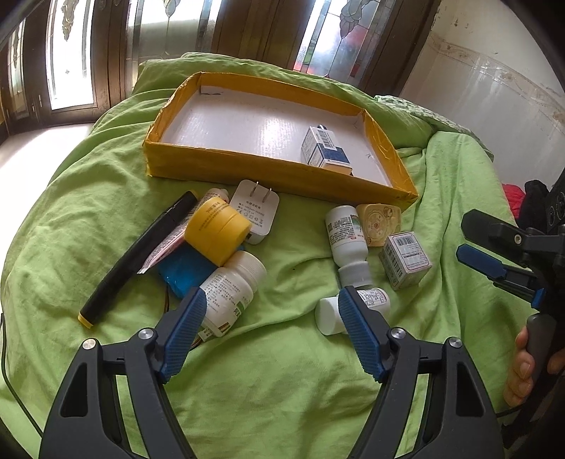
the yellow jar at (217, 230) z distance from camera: 13.3 centimeters.
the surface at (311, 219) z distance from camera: 21.1 centimeters.
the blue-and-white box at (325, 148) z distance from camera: 22.5 centimeters.
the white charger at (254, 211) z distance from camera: 18.2 centimeters.
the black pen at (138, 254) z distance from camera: 13.6 centimeters.
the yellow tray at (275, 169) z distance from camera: 18.9 centimeters.
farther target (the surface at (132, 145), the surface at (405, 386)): The surface at (132, 145).
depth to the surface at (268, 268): 17.4 centimeters.
